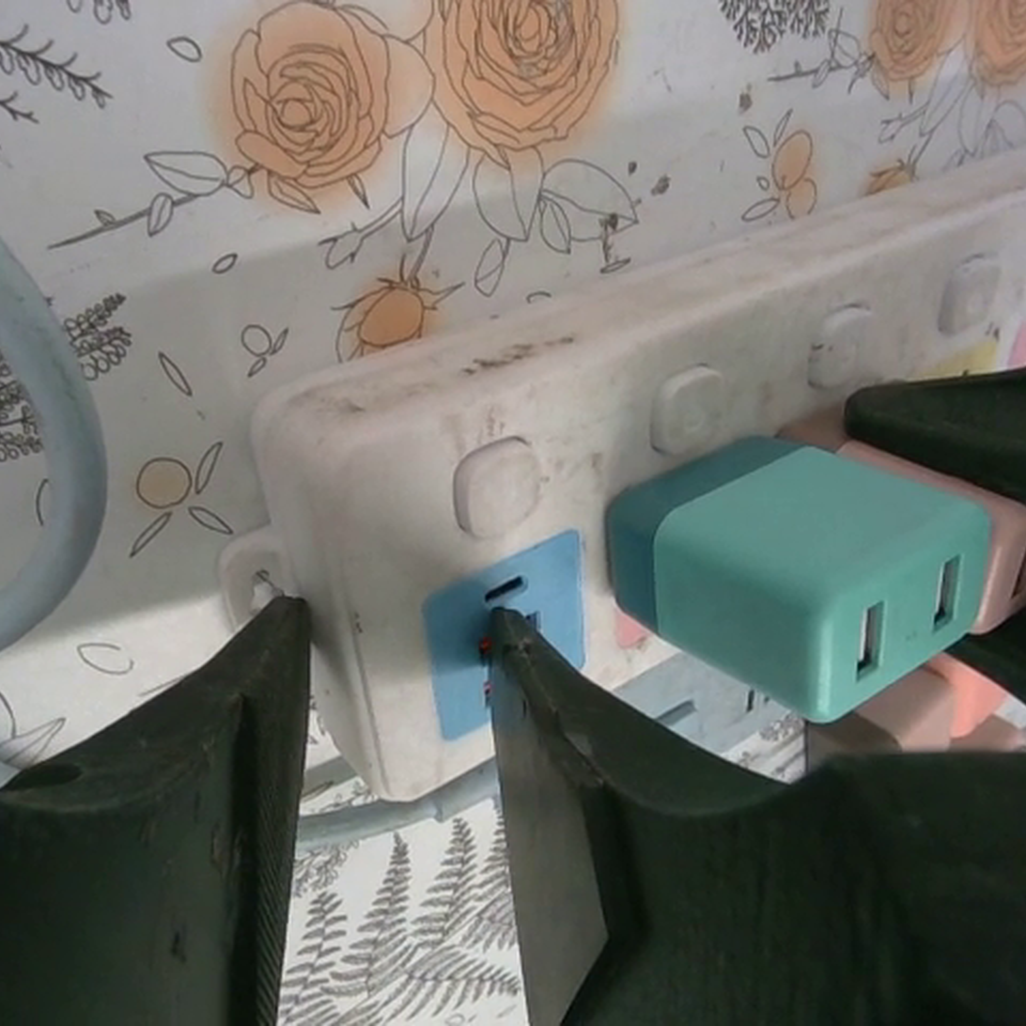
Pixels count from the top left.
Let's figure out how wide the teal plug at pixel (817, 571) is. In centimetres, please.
5.9 cm
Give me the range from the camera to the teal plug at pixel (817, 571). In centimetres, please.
11.9 cm
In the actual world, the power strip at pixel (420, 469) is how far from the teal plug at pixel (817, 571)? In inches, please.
2.3 in
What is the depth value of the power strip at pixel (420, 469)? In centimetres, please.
12.8 cm
